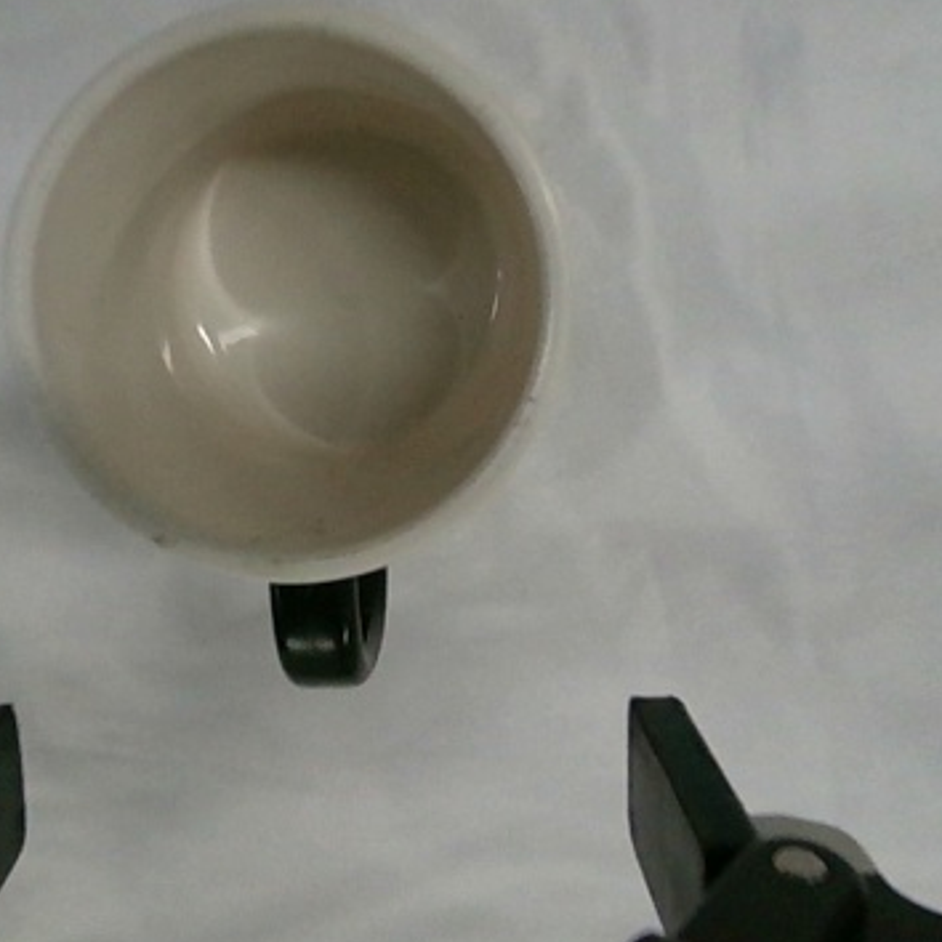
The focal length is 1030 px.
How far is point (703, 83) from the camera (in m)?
0.233
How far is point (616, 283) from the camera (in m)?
0.237
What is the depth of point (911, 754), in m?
0.243
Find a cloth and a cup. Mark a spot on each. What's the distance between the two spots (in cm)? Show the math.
Cloth: at (847, 1), depth ≈ 23.0 cm
Cup: at (286, 232), depth ≈ 23.4 cm
Difference in the image plane ≈ 13.7 cm
Depth difference = 23.4 - 23.0 = 0.4 cm
Total distance = sqrt(difference in the image plane^2 + depth difference^2) = sqrt(13.7^2 + 0.4^2) = 13.7 cm
